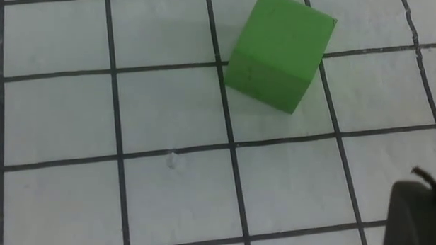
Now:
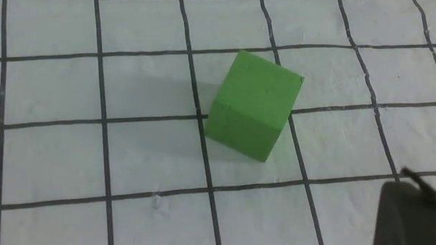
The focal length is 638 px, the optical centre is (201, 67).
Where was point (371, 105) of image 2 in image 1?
[413, 46]
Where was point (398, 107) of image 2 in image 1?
out of view
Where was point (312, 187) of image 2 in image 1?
[345, 140]
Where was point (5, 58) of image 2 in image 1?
[2, 2]
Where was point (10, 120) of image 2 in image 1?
[11, 72]
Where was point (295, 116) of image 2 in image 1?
[326, 61]
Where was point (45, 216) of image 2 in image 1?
[52, 178]
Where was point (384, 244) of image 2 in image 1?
on the gripper
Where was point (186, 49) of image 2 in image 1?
out of view
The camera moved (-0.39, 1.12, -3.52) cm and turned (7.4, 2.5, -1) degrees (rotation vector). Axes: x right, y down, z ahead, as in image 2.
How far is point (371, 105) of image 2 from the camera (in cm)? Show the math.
Same point in image 1: (413, 46)
Lens distortion: small
Without the rotation = (413, 46) rotated by (-7.4, -2.5, 1) degrees = (383, 132)
Disparity in y = 132 - 105 = 27 px
Pixels from centre = 132 - 67 = 65 px
Depth = (focal length · move down - pixels from centre · move ahead) / disparity = (638 · 1.12 - 65 · (-3.52)) / 27 = (714.56 - (-228.8)) / 27 = 943.36 / 27 = 34.9 cm
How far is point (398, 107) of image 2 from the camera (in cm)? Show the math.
Same point in image 1: out of view, so can't triangulate
Estimated depth ≈ 35.1 cm
